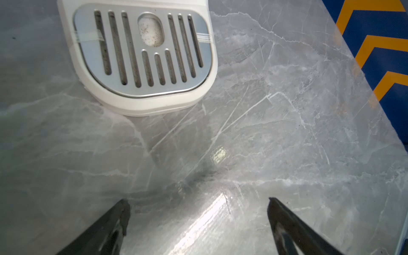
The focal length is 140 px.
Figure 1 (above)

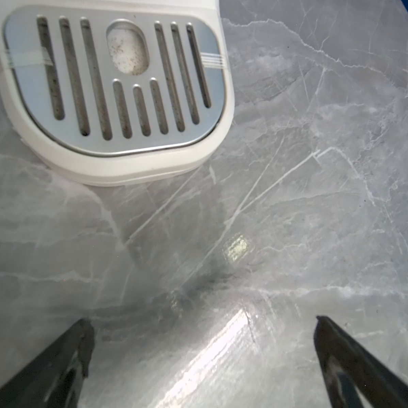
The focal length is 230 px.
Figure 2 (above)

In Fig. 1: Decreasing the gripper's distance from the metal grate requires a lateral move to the left.
